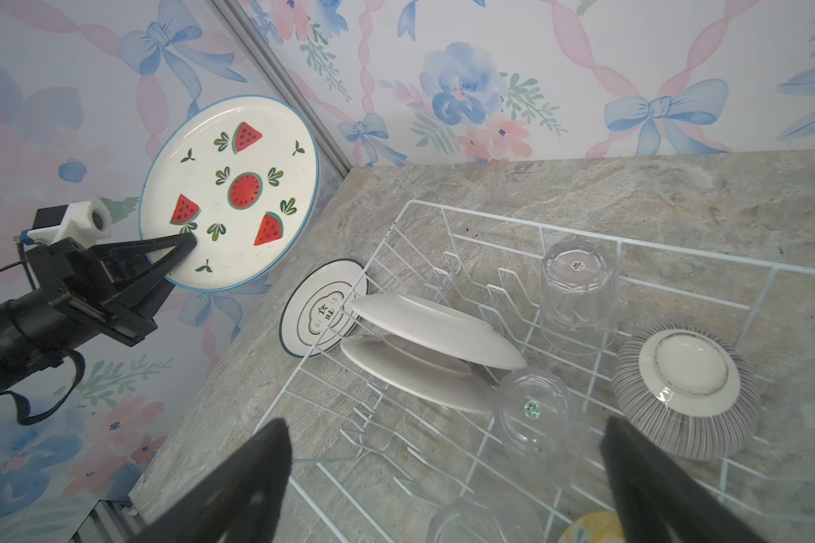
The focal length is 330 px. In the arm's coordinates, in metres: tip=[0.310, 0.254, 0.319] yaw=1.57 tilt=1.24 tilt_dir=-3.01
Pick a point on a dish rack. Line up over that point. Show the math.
Dish rack: at (391, 455)
Spot straight below the gripper: (563, 529)
Offset right in the image ≈ -0.187 m
Offset up in the image ≈ 0.074 m
Image right, in the arm's axes = (cos(yaw), sin(yaw)) = (cos(1.57), sin(1.57)) = (0.001, 1.000)
Image up, in the arm's axes = (-sin(yaw), cos(yaw)) = (-1.000, 0.001)
Move = offset right · image right + offset up · image up = -0.187 · (0.001, 1.000) + 0.074 · (-1.000, 0.001) = (-0.074, -0.187) m
New position = tip + move = (0.310, 0.254) + (-0.074, -0.187) = (0.236, 0.067) m
Distance to move = √((-0.074)² + (-0.187)²) = 0.201 m
Lined up before the move (within 0.02 m)? 0.201 ≥ 0.02, so no
